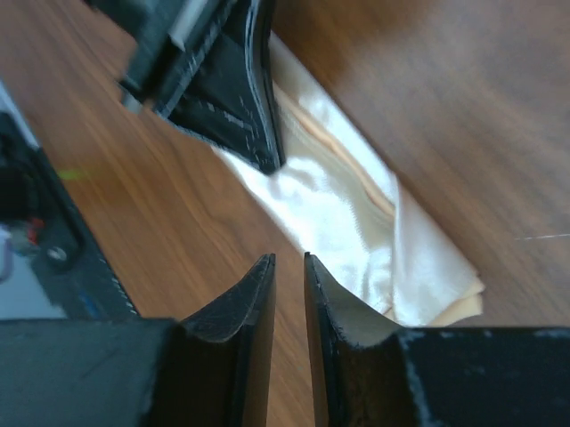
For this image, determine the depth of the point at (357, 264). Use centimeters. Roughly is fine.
About 23 cm.

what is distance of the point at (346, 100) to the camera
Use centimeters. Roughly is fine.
Close to 22 cm.

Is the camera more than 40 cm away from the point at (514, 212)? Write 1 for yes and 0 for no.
0

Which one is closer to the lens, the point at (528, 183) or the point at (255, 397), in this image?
The point at (255, 397) is closer to the camera.

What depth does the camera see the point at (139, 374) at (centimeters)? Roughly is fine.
I'd say 3 cm.

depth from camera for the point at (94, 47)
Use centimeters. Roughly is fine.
Close to 32 cm.

